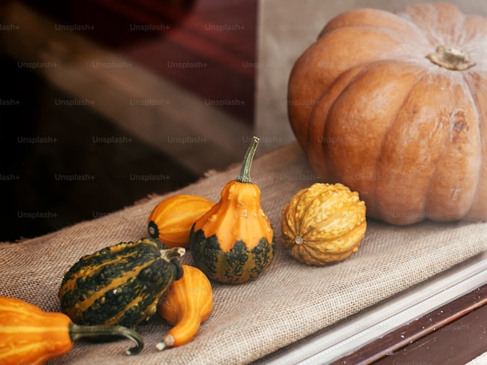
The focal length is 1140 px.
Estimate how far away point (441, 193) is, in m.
1.224
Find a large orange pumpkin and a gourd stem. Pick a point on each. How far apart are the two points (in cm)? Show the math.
Large orange pumpkin: at (434, 115), depth: about 121.1 cm
Gourd stem: at (107, 333), depth: about 100.5 cm
Offset in the image plane: about 36.1 cm
Depth offset = 121.1 - 100.5 = 20.6 cm
Total distance = sqrt(offset in the image plane^2 + depth offset^2) = sqrt(36.1^2 + 20.6^2) = 41.6 cm
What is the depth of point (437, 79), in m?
1.243
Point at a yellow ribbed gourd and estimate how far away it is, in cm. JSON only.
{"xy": [323, 224], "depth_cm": 115.1}
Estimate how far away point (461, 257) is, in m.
1.194
